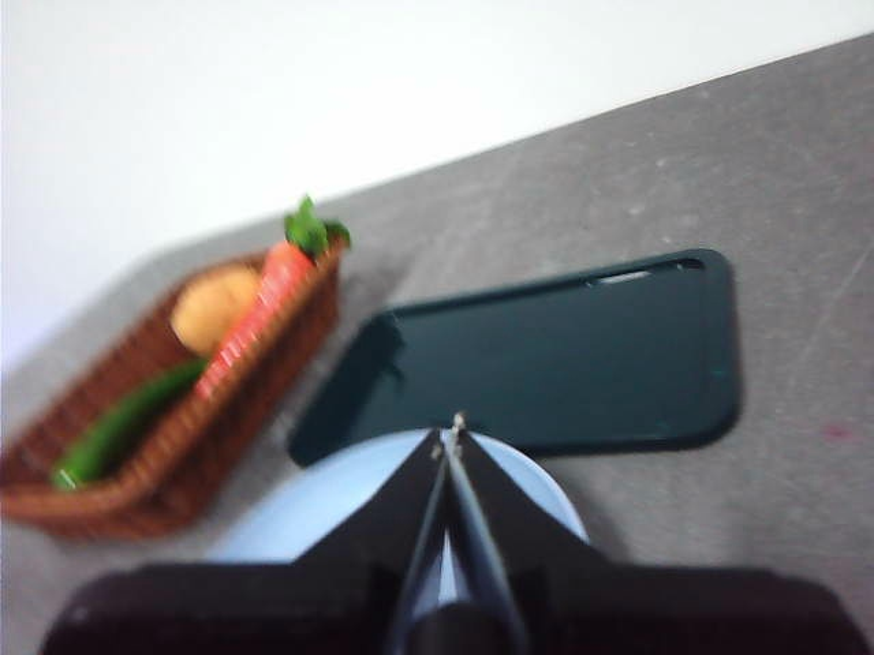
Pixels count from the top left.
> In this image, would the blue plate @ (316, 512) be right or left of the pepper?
right
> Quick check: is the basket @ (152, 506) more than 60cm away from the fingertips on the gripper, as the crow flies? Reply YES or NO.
NO
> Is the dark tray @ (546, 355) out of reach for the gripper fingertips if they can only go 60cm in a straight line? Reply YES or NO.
NO
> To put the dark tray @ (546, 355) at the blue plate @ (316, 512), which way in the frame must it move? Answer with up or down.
down
